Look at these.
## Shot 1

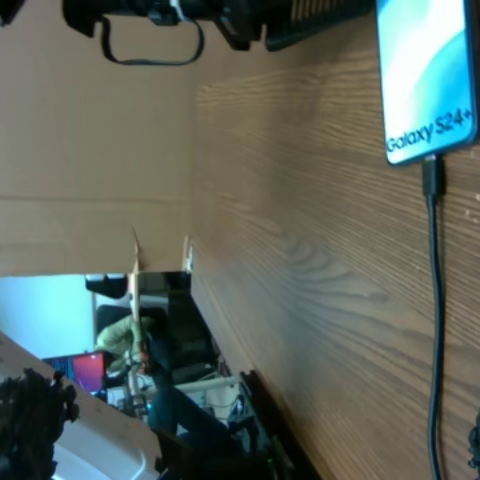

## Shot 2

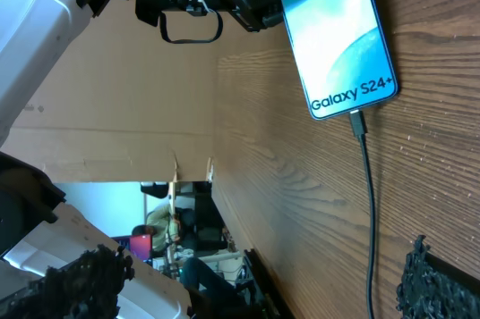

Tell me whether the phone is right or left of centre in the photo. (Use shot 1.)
right
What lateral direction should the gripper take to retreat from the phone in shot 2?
left
